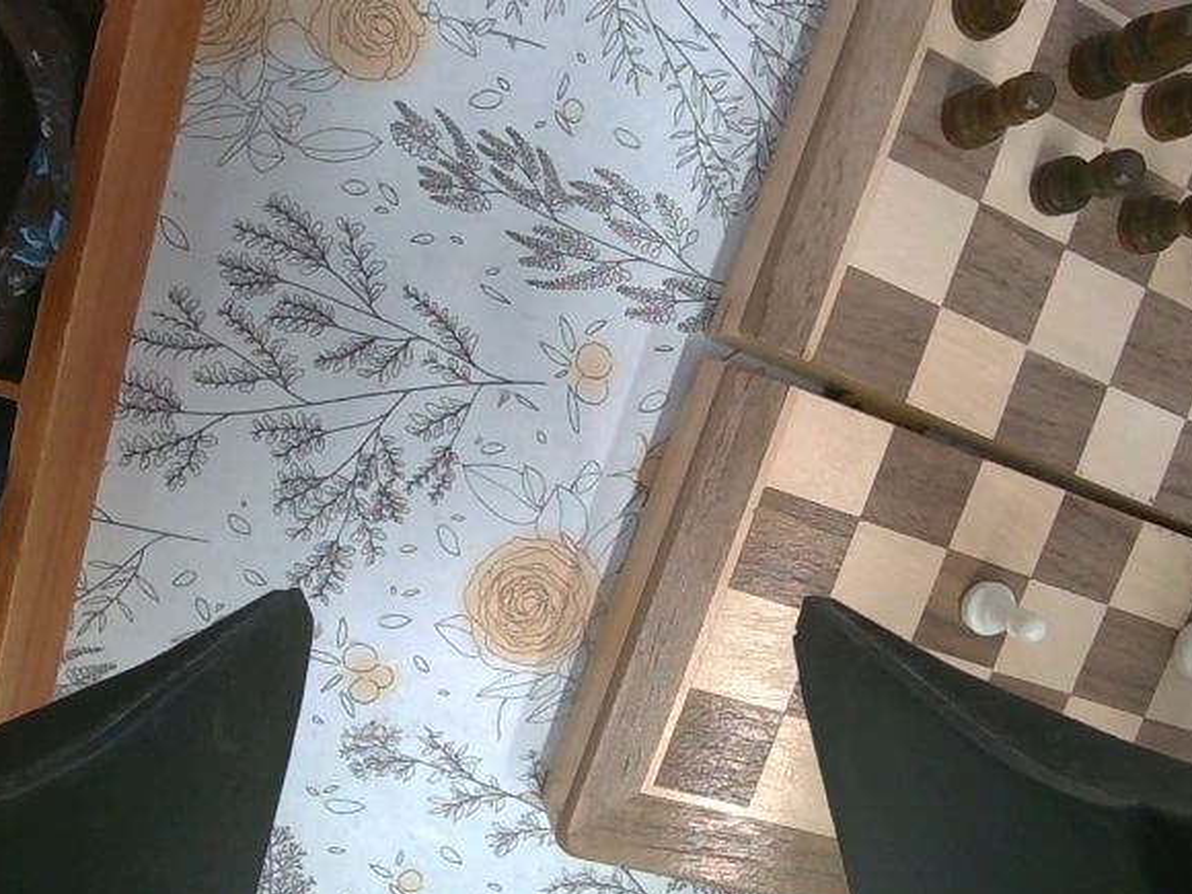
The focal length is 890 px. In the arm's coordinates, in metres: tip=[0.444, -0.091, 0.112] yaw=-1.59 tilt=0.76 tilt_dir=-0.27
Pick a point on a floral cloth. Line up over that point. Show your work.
Floral cloth: pixel (375, 373)
Going straight down, the gripper lands at: (476, 515)
Offset right in the image: about -0.027 m
Offset up in the image: about 0.040 m
Image right, in the arm's axes = (cos(yaw), sin(yaw)) = (cos(-1.59), sin(-1.59)) = (-0.019, -1.000)
Image up, in the arm's axes = (-sin(yaw), cos(yaw)) = (1.000, -0.019)
Move = offset right * image right + offset up * image up = -0.027 * (-0.019, -1.000) + 0.040 * (1.000, -0.019) = (0.041, 0.026) m
Target = tip + move = (0.444, -0.091) + (0.041, 0.026) = (0.485, -0.065) m
Distance to move = sqrt(0.041^2 + 0.026^2) = 0.049 m
Already lined up (within 0.02 m)? 0.049 >= 0.02, so no
